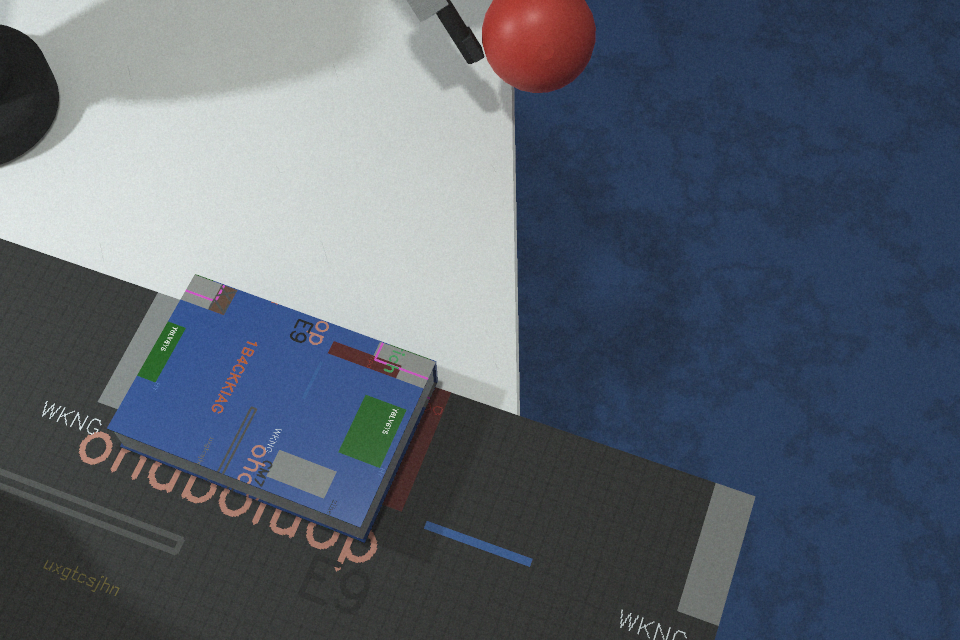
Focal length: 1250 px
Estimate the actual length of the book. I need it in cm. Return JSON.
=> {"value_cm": 17.6}
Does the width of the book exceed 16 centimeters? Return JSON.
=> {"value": false}
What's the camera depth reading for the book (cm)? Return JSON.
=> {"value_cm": 78.8}
